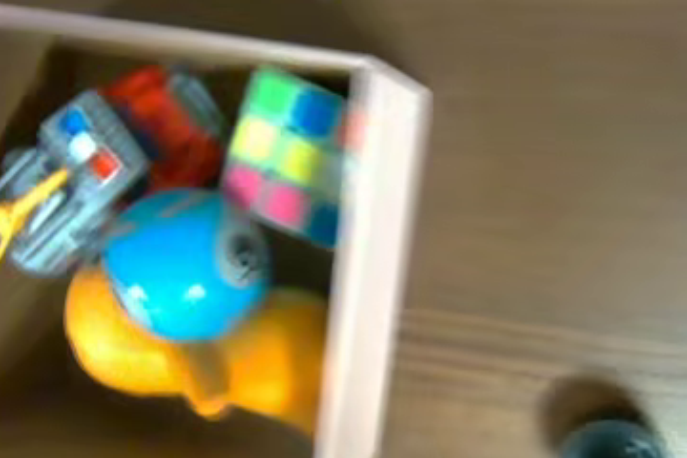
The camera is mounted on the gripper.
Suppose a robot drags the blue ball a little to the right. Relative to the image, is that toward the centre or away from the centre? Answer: Toward the centre
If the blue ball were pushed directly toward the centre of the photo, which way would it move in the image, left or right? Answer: Right
